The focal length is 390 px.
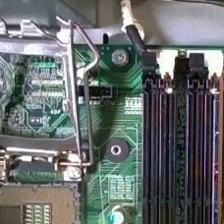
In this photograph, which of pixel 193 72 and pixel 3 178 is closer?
pixel 193 72

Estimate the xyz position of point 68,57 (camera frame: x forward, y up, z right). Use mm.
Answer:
(163, 22, -17)

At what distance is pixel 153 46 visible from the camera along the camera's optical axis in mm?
185

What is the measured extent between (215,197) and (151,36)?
8.3 cm

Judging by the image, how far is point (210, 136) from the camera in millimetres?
170

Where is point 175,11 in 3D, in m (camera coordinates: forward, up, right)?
(0.188, 0.049, 0.031)

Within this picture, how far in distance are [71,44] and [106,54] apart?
0.031 meters

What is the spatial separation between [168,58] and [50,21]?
2.04 inches

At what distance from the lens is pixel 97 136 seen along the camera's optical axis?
190 mm

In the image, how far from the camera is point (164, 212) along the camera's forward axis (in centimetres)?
17.8

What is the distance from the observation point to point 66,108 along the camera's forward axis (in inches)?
6.90

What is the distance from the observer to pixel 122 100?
18.7cm

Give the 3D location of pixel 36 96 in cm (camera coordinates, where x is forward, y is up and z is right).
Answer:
(19.5, 0.7, -3.5)

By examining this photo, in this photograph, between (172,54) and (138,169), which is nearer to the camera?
(172,54)

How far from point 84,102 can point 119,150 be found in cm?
2.8

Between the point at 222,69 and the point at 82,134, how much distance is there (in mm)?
72

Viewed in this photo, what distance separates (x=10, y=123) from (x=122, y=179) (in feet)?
0.195

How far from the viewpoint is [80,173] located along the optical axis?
0.191 m

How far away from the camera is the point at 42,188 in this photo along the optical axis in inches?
7.64

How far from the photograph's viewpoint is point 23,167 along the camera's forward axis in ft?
0.639
